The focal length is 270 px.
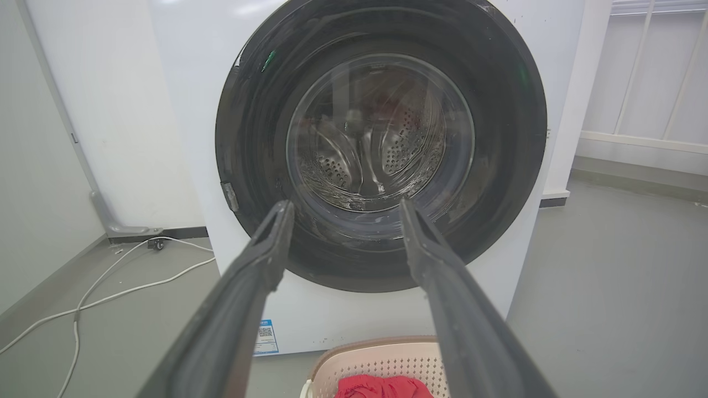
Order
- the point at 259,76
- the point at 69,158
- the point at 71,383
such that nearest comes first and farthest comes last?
the point at 259,76, the point at 71,383, the point at 69,158

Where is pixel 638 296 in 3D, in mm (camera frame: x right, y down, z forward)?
(833, 304, 734)

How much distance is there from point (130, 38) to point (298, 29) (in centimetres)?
82.8

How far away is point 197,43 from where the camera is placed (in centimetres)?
35.7

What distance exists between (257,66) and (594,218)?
1409 millimetres

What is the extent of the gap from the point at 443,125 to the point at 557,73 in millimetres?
184

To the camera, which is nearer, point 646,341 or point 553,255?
point 646,341

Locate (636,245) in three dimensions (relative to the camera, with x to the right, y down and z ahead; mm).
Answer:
(1043, 197, 932)

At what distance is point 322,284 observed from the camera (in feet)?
1.617

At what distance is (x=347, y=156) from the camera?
1.623 ft

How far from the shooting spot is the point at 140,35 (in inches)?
31.88

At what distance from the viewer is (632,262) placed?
33.74 inches

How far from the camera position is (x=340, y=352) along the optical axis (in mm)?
496

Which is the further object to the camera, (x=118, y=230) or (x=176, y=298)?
(x=118, y=230)

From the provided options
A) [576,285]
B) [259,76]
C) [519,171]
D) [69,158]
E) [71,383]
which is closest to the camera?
[259,76]

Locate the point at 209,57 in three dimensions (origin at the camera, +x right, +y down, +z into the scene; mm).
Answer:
(-193, -184, 366)

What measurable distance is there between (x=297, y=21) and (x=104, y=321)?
0.987 meters

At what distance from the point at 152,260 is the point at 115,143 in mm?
451

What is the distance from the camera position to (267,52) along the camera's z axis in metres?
0.343

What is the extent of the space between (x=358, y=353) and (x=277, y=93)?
1.560 feet

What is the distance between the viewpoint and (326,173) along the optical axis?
0.501m

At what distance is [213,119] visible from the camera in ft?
1.296

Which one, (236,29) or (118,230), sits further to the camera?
(118,230)
